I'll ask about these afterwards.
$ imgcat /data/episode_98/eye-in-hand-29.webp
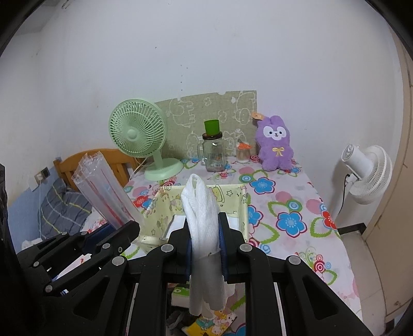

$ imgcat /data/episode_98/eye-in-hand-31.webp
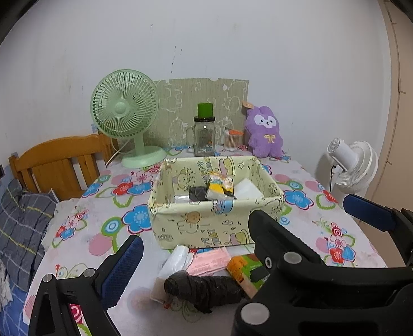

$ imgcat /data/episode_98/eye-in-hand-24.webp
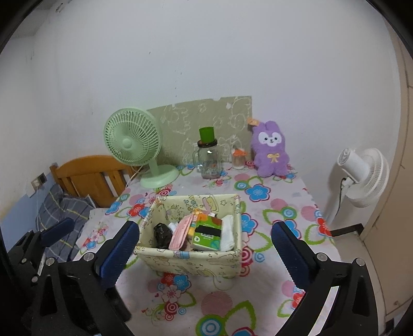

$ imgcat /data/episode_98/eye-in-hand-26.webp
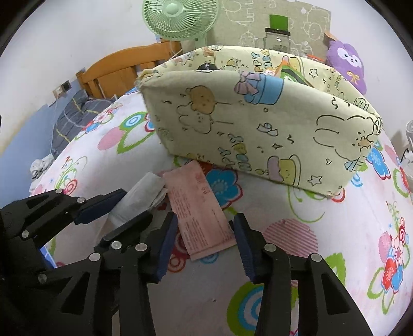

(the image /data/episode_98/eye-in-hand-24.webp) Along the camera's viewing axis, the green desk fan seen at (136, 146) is 19 inches out.
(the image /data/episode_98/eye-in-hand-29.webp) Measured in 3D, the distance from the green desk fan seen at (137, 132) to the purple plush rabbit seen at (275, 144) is 18 inches.
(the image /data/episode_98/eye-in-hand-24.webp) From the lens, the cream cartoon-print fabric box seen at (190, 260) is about 9 inches away.
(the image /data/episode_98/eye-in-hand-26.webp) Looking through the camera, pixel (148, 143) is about 8 inches away.
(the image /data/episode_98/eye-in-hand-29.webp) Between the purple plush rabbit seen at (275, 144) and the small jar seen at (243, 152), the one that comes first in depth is the purple plush rabbit.
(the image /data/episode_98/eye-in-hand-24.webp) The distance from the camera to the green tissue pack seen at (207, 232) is 11 inches.
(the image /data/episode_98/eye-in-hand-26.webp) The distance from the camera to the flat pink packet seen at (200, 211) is 5 inches.
